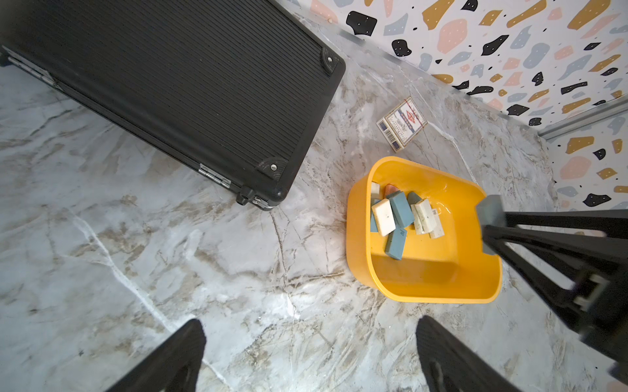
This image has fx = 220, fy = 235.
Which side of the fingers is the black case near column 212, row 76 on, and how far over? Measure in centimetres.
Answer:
Left by 9.4 cm
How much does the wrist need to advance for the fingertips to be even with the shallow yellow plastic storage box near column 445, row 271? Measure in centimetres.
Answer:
21.2 cm
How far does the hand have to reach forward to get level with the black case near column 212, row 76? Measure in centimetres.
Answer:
17.8 cm
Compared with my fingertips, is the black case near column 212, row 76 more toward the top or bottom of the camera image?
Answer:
Top
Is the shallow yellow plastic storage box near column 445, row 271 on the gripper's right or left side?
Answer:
Right
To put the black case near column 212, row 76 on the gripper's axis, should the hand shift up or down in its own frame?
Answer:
Up
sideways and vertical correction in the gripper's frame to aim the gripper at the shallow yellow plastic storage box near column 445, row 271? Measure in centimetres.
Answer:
Right by 22.1 cm, down by 16.8 cm
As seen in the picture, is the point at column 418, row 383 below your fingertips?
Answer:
Yes
